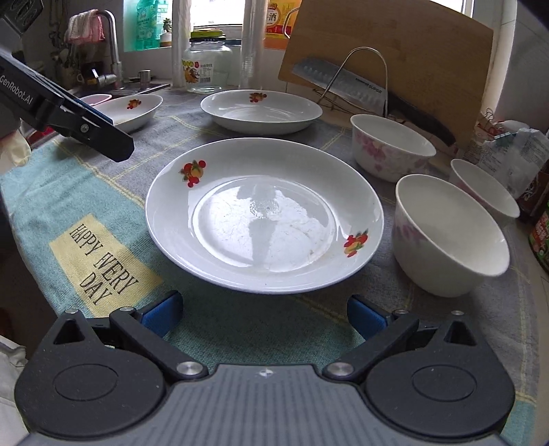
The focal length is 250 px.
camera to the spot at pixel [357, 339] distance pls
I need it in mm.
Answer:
142 mm or so.
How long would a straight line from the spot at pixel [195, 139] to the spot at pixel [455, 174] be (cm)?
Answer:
approx 32.3 cm
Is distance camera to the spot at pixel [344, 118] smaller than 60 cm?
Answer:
Yes
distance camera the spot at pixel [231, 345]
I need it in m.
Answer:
Approximately 0.137 m.
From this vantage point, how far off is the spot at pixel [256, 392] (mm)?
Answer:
Looks like 49 mm.
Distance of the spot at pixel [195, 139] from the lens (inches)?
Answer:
Close to 12.5 in.
